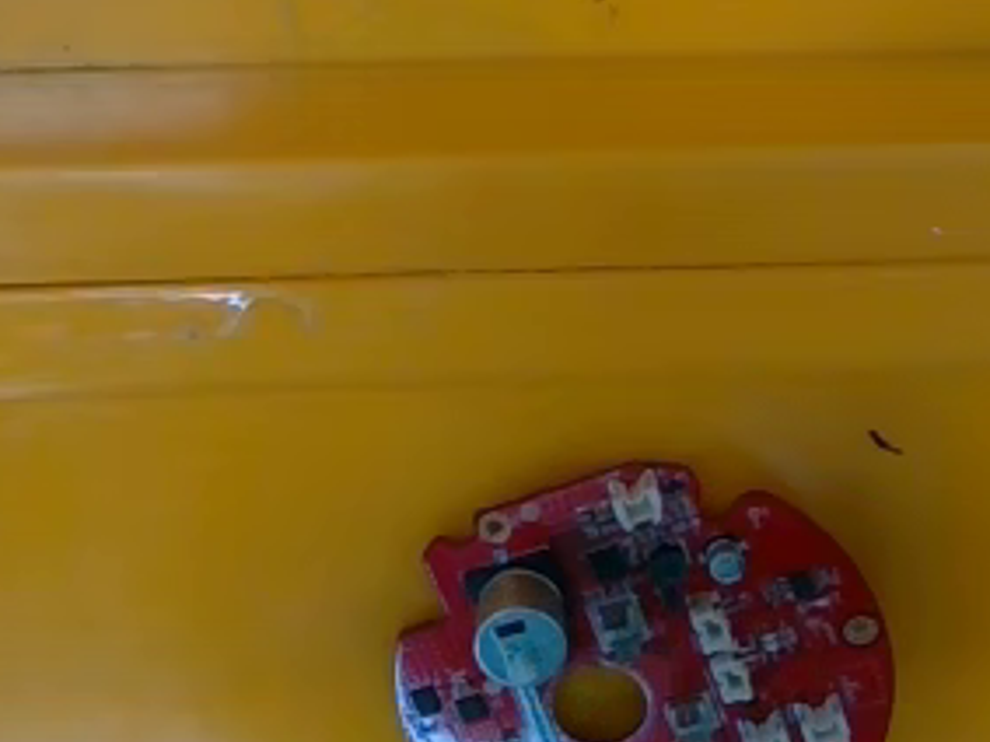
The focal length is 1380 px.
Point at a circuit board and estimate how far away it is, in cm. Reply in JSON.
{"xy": [585, 673], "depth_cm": 26.0}
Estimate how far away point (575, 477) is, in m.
0.252
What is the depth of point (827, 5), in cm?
23.1
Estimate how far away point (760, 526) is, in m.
0.248
